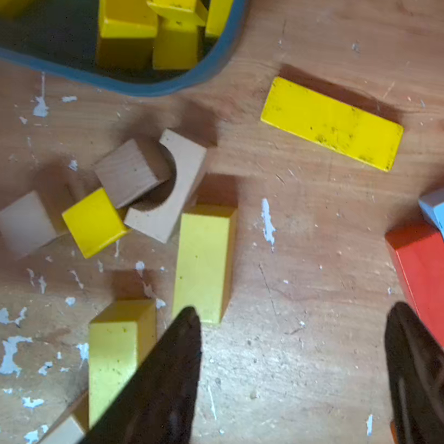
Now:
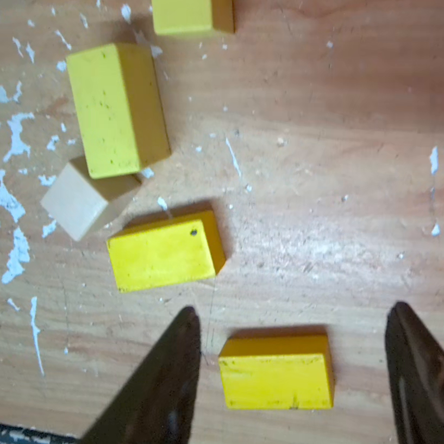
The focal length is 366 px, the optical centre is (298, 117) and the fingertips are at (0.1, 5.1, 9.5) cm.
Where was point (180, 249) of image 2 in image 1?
out of view
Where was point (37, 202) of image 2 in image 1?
[15, 423]
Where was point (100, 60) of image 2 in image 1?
[120, 333]
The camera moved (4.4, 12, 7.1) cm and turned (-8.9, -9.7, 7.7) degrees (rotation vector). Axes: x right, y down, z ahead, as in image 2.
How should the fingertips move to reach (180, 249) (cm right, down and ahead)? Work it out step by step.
Same point in image 1: out of view, so can't triangulate
Depth ≈ 19.5 cm
Right of the camera ≈ -6.3 cm
Down from the camera ≈ 6.6 cm
From the fingertips = (right, down, depth) − fingertips = (-6.3, 6.6, 19.5) − (0.1, 5.1, 9.5) = (-6.4, 1.5, 10.0) cm
Between the fingers? no
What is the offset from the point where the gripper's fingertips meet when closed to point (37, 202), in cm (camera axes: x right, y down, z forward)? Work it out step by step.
Same point in image 1: (15, 423)
Lens distortion: small, but non-square pixels can throw off triangulation
Depth ≈ 22.7 cm
Right of the camera ≈ -16.2 cm
Down from the camera ≈ 4.9 cm
From the fingertips = (right, down, depth) − fingertips = (-16.2, 4.9, 22.7) − (0.1, 5.1, 9.5) = (-16.3, -0.2, 13.2) cm
Between the fingers? no
